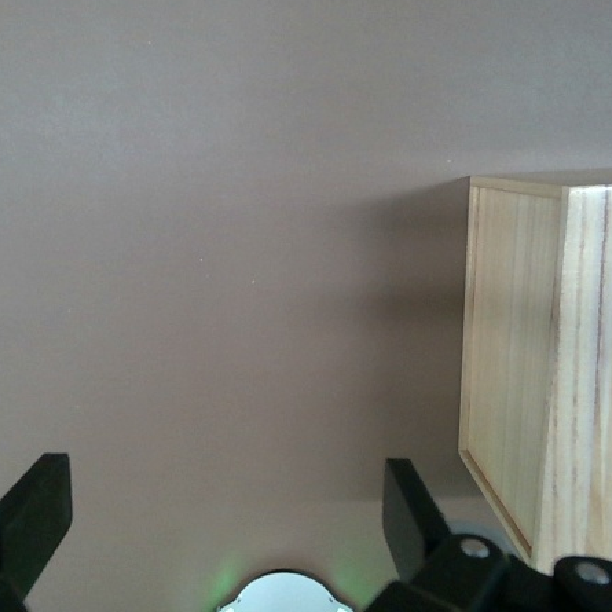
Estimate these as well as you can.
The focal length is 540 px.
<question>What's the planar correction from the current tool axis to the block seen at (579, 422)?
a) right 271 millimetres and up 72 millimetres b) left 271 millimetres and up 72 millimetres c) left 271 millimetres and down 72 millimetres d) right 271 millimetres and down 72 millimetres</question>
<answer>d) right 271 millimetres and down 72 millimetres</answer>
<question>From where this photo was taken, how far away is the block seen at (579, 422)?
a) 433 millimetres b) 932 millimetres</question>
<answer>a) 433 millimetres</answer>
